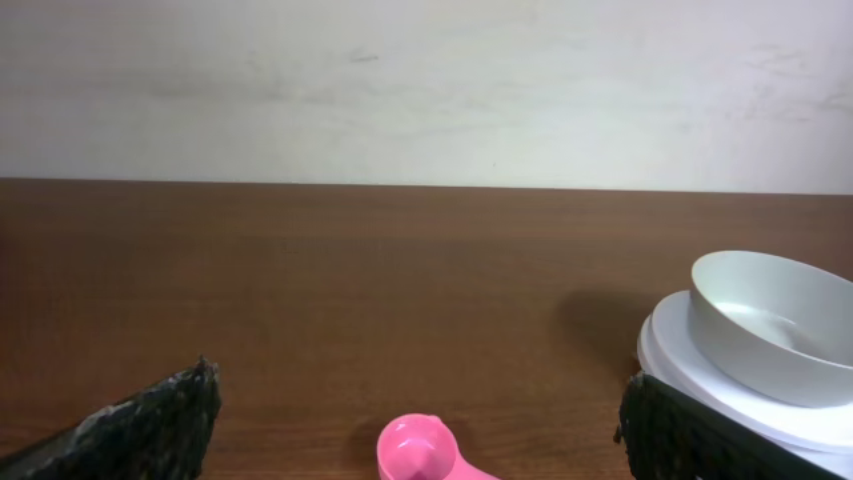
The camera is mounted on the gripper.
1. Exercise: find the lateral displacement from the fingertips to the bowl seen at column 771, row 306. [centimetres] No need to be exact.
Right 27 centimetres
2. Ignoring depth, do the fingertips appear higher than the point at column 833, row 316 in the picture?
No
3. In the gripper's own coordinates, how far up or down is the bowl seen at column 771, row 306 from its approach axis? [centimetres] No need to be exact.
Down 12 centimetres
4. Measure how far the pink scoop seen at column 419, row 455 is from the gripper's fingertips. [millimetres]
Approx. 192 millimetres
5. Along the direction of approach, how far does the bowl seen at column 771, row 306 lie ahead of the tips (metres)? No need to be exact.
Approx. 0.20 metres
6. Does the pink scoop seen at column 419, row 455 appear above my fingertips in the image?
No
